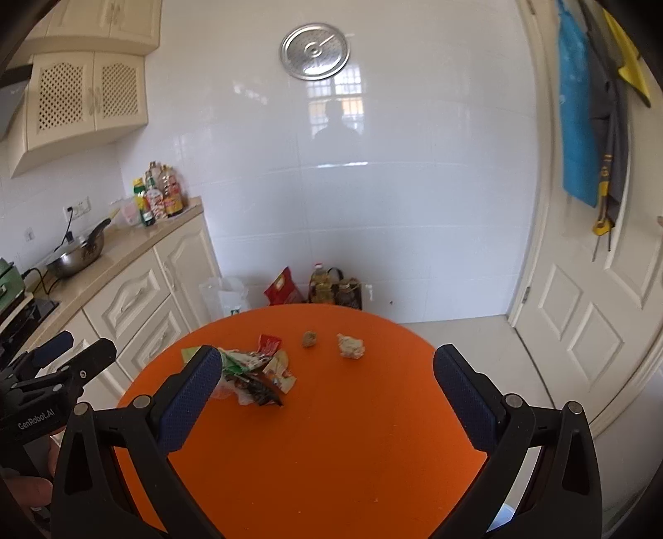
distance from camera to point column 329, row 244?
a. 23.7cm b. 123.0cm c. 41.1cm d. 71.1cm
b.

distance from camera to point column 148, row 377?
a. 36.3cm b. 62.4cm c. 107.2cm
a.

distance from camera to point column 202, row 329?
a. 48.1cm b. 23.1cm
a.

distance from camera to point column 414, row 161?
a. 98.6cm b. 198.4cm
a.

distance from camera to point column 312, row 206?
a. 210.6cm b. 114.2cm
b.

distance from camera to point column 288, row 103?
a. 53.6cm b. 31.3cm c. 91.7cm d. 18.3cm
c.

